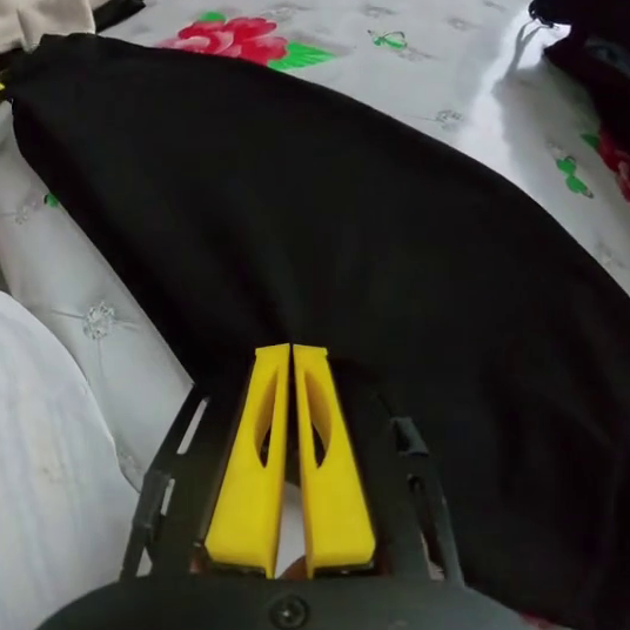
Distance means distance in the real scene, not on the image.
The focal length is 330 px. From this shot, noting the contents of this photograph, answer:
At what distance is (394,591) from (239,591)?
0.086 feet

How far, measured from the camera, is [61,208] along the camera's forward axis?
0.823 feet

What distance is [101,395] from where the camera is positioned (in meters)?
0.204

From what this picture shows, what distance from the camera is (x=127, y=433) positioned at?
0.647 ft

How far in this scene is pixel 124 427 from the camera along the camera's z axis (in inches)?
7.81

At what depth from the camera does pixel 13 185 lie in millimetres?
269

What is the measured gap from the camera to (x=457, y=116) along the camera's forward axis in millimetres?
261

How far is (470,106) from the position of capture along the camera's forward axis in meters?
0.265

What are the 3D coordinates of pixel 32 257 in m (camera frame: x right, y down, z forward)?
(-0.262, -0.063, 0.240)

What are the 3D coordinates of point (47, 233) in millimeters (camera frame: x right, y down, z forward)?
(-246, -86, 244)

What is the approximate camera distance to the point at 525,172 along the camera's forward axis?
246mm

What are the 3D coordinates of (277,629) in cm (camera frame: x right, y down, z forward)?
(-0.4, 4.8, 3.6)

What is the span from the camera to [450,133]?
25.5 cm
